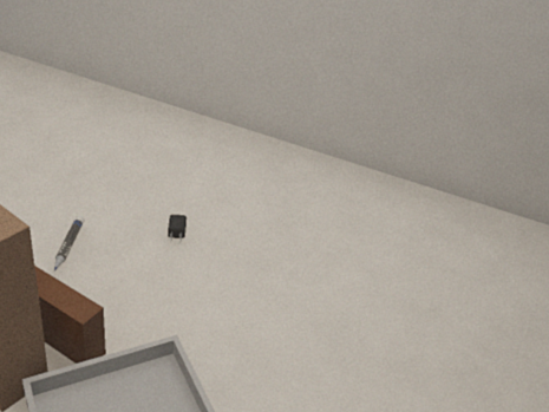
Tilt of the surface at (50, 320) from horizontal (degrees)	90
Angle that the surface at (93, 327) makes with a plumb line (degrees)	0
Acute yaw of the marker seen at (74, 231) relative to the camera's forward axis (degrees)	2
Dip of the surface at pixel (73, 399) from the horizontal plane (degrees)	0
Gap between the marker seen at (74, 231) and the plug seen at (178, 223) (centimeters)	11.7
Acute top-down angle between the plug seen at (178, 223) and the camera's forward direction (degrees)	7
